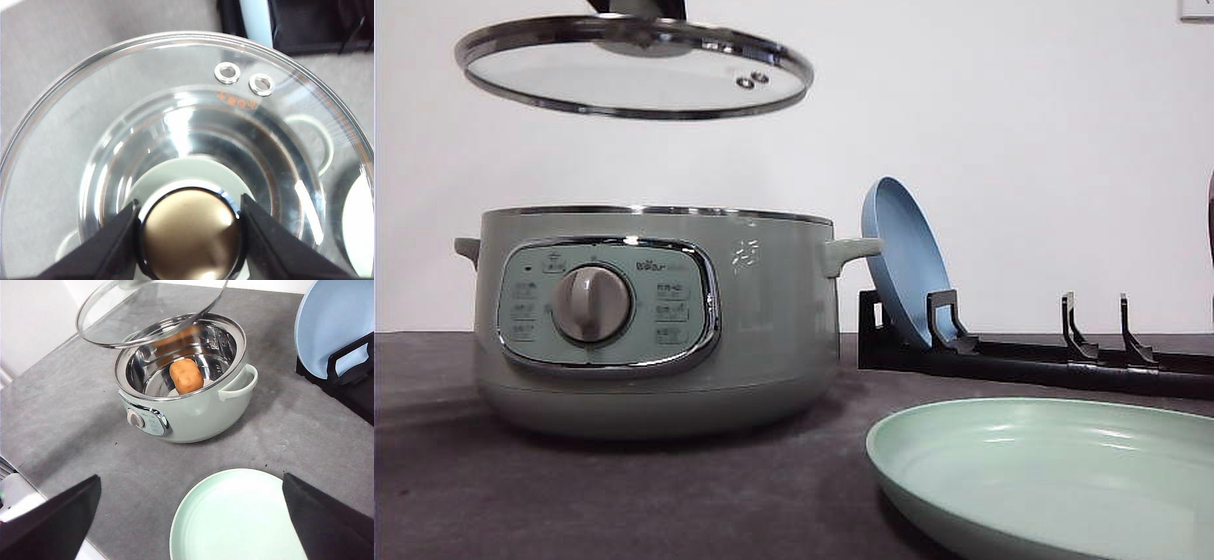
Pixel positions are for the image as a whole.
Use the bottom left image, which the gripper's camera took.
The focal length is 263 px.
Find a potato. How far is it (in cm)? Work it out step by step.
Position in the image: (186, 376)
Endpoints: (172, 380), (199, 370)
Span in the image = sqrt((199 - 172)^2 + (380 - 370)^2) = 29 px
True span: about 5.4 cm
Depth = focal length * true span / span in the image = 263 * 5.4 / 29 = 49.0 cm
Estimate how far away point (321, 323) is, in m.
0.470
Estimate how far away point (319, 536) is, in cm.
9.4
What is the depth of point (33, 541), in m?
0.077
